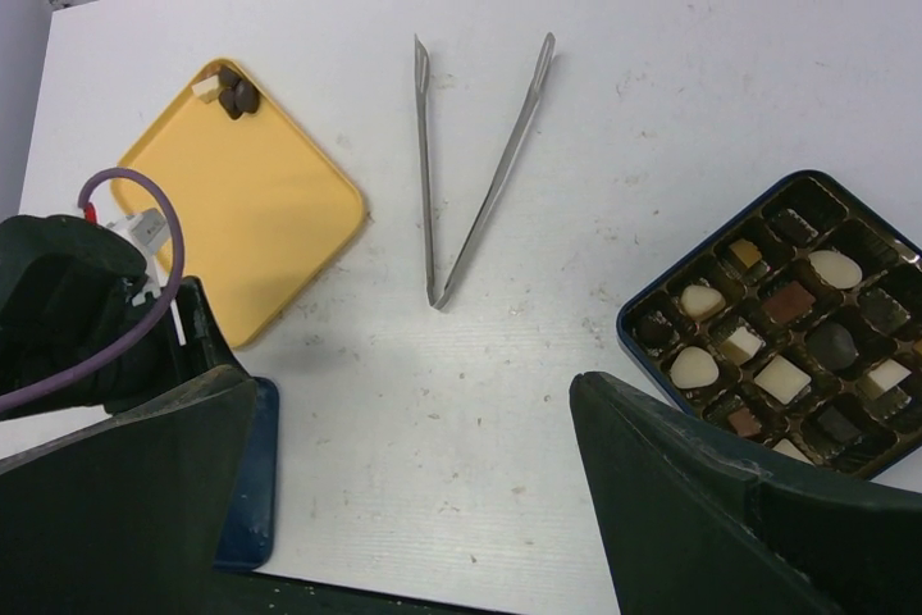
Prompt: would 62 millimeters of forward travel leave the gripper short of the compartmented box seen at <795, 332>
Response: Yes

Prompt: to reach the compartmented box seen at <795, 332> do the jaws go right?
Response: Yes

